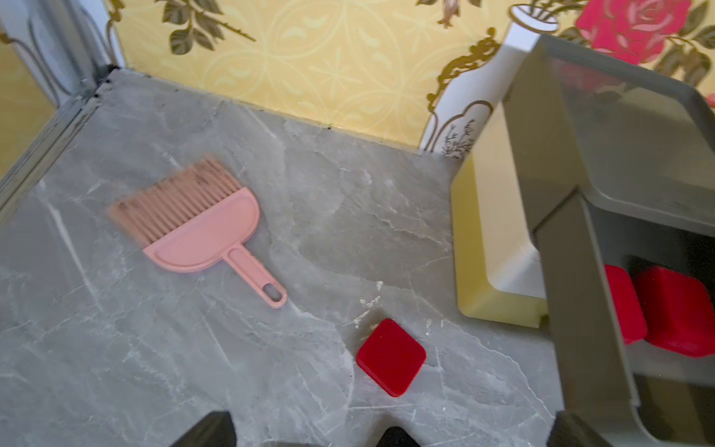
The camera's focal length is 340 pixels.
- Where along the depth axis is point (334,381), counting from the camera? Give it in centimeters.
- 32.3 centimetres
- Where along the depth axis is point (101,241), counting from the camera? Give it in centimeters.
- 35.7 centimetres
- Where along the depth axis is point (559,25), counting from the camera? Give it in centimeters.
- 39.3 centimetres
